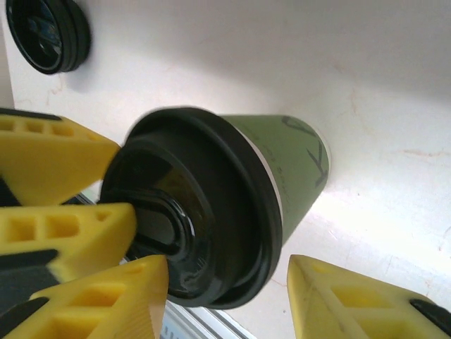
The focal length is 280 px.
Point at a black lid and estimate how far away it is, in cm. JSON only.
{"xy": [194, 181], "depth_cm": 9.0}
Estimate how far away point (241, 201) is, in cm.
9.5
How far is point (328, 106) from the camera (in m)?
0.175
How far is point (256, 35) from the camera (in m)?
0.193
